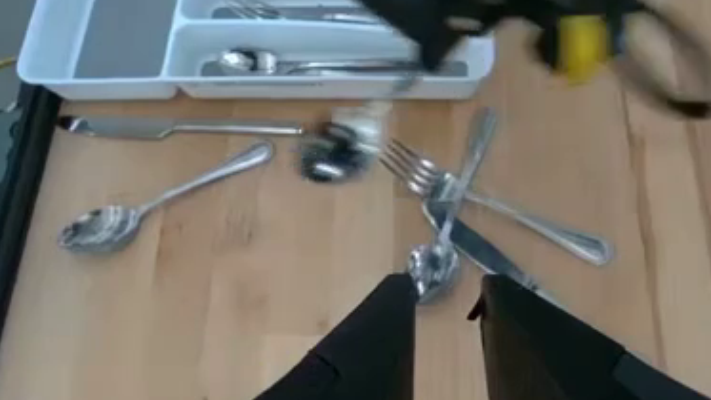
Input: What distance is the spot at (x=460, y=103) from the camera at?
(A) 34 centimetres
(B) 51 centimetres
Output: B
Input: What depth does the camera see the spot at (x=488, y=260) at?
(A) 24 centimetres
(B) 89 centimetres
(C) 46 centimetres
(D) 173 centimetres
Output: C
Input: distance from camera to the spot at (x=227, y=263)?
(A) 28 centimetres
(B) 49 centimetres
Output: B
Input: Tell me the distance from the viewpoint to the spot at (x=418, y=10).
(A) 17 centimetres
(B) 38 centimetres
(C) 12 centimetres
(D) 26 centimetres
Output: D
Input: What is the distance between the camera and the spot at (x=20, y=269)?
(A) 51 centimetres
(B) 98 centimetres
(C) 26 centimetres
(D) 189 centimetres
Output: A
Input: How far does the spot at (x=614, y=191) lie from the point of view of this shot?
(A) 21 centimetres
(B) 4 centimetres
(C) 10 centimetres
(D) 47 centimetres
Output: D
Input: If you stretched a string from the spot at (x=418, y=10) straight to the spot at (x=460, y=103), how long would it be?
(A) 117 centimetres
(B) 56 centimetres
(C) 12 centimetres
(D) 26 centimetres
Output: D
